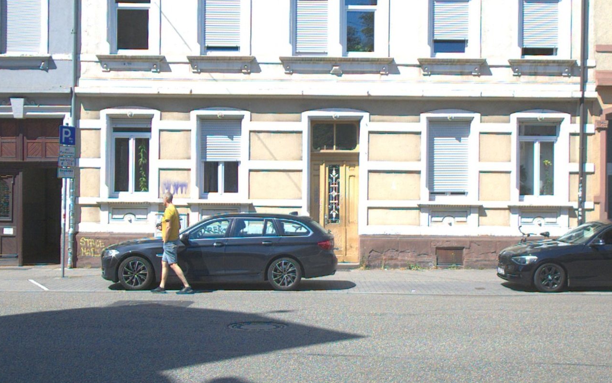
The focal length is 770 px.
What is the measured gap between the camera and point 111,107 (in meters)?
20.3

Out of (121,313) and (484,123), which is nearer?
(121,313)

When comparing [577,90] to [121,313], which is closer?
[121,313]

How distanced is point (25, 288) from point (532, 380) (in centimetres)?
1169

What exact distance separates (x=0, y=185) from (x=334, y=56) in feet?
33.3

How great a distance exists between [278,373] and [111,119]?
1449 cm

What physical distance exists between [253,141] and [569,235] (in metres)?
8.17

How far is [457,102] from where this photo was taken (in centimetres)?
2035

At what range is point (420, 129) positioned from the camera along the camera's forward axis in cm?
2031

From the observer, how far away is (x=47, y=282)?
16.7 metres

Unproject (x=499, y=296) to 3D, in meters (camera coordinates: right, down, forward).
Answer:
(3.65, 1.89, 14.57)

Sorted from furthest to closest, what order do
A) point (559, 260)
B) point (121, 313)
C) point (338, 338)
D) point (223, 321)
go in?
point (559, 260)
point (121, 313)
point (223, 321)
point (338, 338)

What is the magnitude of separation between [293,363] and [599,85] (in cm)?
1549

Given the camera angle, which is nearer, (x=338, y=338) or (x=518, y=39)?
(x=338, y=338)

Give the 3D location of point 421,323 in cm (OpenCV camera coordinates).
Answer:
(153, 166, 1025)

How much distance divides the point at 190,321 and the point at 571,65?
45.9ft

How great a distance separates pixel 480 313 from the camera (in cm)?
1119

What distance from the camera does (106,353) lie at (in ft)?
27.2

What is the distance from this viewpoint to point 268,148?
2029 centimetres

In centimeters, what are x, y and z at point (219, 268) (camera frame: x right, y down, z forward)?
(-172, 146, 1533)

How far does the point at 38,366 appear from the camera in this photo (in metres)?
7.68

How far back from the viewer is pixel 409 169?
20299 mm

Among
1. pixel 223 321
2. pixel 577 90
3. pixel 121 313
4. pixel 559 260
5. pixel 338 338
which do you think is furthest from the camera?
pixel 577 90
